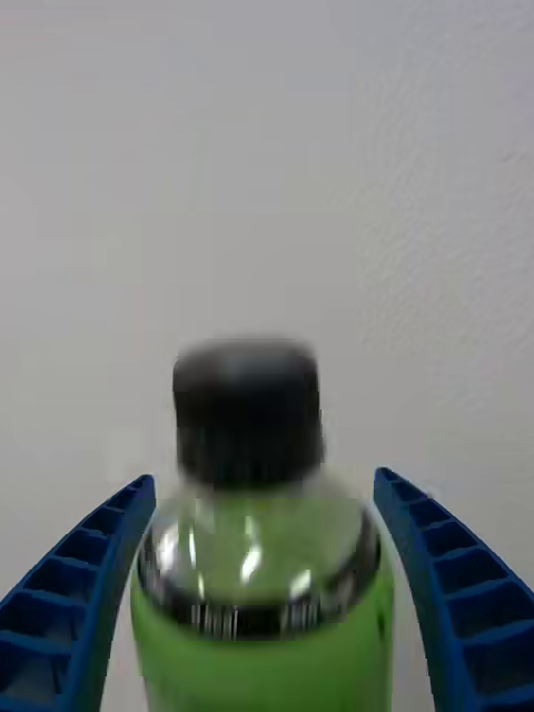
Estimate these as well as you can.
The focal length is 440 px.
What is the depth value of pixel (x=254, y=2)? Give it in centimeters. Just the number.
23.3
